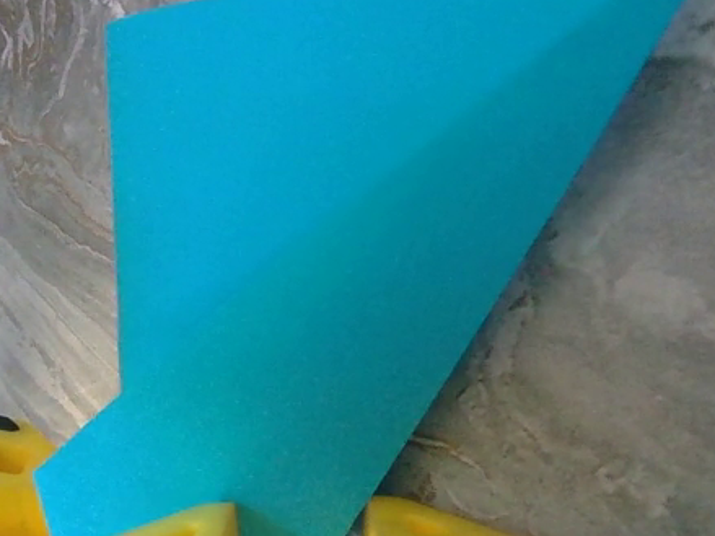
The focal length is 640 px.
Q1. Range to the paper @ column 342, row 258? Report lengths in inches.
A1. 3.4

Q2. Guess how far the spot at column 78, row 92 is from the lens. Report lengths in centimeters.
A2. 13.5

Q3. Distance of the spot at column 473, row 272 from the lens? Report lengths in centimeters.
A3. 7.7

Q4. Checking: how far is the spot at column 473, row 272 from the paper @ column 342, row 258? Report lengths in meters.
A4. 0.018

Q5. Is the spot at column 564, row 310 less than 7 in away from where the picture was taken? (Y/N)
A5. Y

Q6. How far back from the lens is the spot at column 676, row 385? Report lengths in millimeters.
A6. 68

